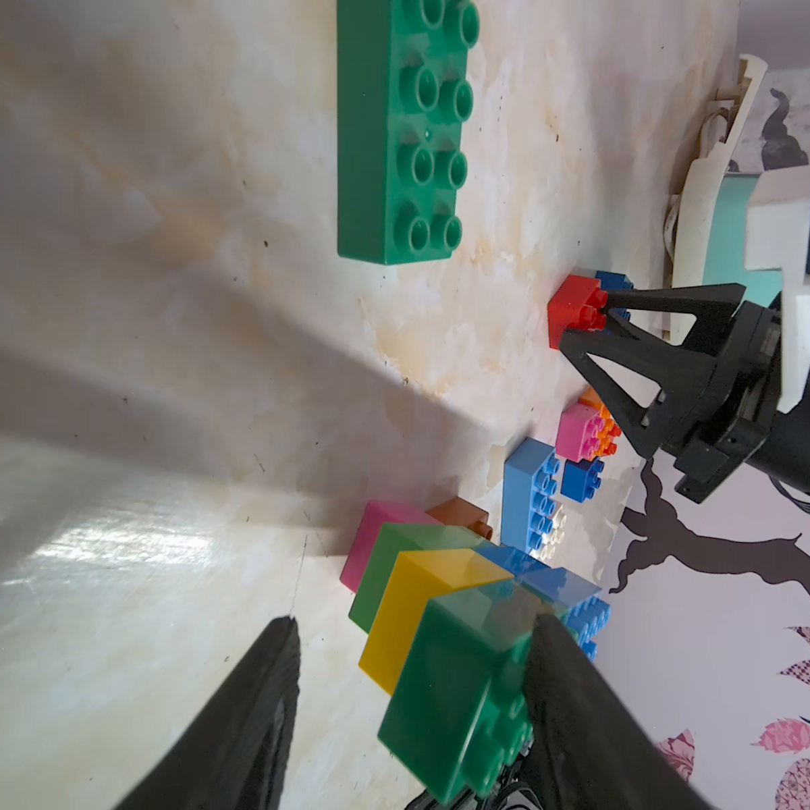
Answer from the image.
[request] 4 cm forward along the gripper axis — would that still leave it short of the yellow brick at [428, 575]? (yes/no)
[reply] No.
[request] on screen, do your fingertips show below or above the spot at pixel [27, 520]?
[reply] Below.
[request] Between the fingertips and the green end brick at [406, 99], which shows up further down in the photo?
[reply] The fingertips.
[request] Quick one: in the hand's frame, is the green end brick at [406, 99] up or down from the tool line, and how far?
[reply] 9.7 cm up.
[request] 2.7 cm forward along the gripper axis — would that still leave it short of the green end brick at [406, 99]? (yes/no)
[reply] Yes.
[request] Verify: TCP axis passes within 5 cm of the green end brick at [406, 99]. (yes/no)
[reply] No.
